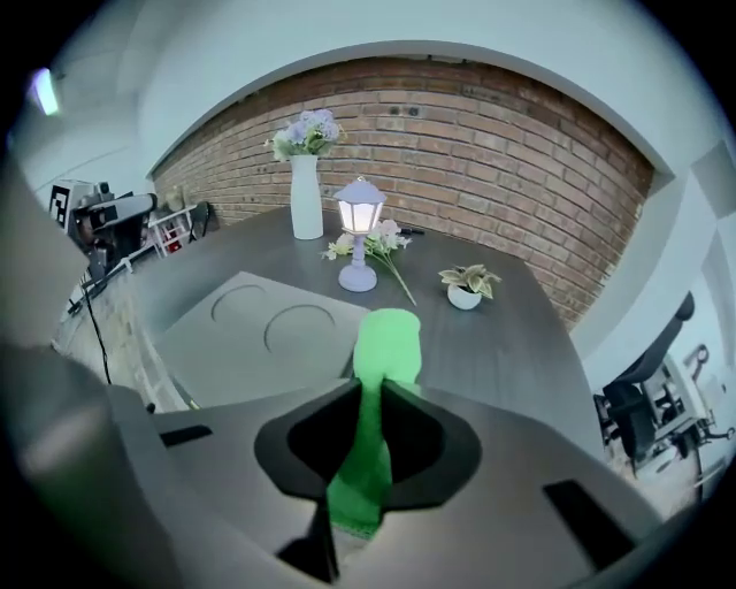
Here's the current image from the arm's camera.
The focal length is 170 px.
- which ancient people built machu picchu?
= the inca
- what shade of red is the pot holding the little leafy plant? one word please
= white
- More than 0.06m between the camera and the green cloth at x=385, y=346?
= Yes
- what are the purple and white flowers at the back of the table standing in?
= a tall white vase
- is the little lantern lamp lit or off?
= it's lit
